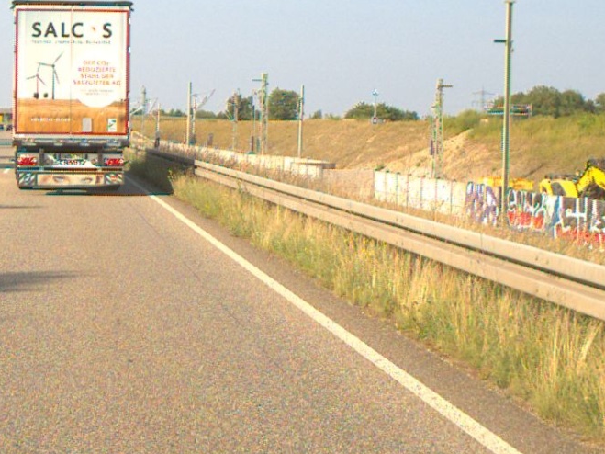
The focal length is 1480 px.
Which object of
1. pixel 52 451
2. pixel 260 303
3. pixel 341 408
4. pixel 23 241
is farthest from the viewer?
pixel 23 241

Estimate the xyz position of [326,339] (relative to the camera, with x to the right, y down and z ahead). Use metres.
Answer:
(0.16, 0.78, 11.12)

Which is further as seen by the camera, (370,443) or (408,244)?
(408,244)

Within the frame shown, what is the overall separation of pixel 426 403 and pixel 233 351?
213 cm

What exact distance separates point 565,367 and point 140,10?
23.2 m

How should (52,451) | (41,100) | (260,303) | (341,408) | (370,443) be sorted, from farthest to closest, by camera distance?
(41,100)
(260,303)
(341,408)
(370,443)
(52,451)

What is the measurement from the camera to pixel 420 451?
740 cm

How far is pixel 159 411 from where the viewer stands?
322 inches

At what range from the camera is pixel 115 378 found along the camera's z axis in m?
9.15

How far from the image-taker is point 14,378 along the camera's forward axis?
8.99 m

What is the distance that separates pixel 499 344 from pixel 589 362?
35.0 inches

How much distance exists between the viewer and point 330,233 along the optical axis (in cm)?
1665

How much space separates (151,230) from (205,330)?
1090 cm

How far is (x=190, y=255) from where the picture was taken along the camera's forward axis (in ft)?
59.1

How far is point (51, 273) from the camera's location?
15402 mm

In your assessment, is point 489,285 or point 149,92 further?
point 149,92

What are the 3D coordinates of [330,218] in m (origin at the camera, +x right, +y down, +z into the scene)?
(0.32, -0.10, 17.39)

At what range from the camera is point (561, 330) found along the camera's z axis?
9570mm

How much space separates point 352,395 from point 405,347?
6.44 ft

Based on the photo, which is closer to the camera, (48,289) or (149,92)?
(48,289)

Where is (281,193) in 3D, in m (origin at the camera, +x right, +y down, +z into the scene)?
(-0.31, -0.46, 21.69)

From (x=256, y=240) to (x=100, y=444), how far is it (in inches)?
496

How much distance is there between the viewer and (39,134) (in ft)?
101
